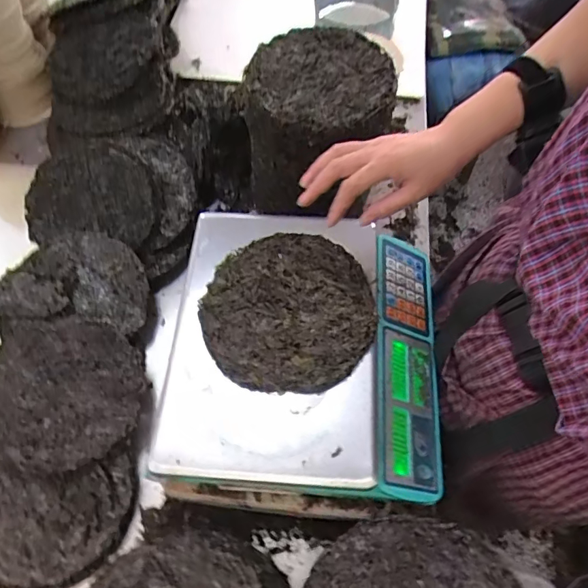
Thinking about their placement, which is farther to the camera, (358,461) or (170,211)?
(170,211)

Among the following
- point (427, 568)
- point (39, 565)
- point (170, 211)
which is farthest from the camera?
point (170, 211)

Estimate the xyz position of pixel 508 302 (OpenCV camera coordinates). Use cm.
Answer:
(19.3, 0.8, 42.9)

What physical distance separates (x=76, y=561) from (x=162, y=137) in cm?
66.3

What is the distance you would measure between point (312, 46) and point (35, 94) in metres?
0.650

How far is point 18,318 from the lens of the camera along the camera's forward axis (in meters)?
0.683

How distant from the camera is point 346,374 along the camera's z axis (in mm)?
514

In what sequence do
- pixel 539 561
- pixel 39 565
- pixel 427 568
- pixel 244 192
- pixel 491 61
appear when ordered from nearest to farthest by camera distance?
1. pixel 427 568
2. pixel 39 565
3. pixel 244 192
4. pixel 539 561
5. pixel 491 61

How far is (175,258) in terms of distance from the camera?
79.3 cm

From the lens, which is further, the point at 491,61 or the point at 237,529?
the point at 491,61

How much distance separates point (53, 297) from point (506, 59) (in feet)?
4.363

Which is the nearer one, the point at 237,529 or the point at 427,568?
the point at 427,568

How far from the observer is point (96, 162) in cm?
75.3

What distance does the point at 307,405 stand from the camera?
0.504m

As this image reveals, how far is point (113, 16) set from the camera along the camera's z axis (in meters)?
0.869

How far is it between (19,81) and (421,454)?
3.316ft

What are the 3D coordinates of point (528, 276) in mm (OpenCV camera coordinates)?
(171, -13, 347)

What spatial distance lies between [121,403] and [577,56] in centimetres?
63.6

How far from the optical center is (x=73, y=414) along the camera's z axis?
0.619 m

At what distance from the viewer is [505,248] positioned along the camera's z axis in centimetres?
46.9

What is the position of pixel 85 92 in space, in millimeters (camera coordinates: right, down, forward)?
(-385, -371, 879)

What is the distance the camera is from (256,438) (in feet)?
1.633

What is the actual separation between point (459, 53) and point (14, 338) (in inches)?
52.63
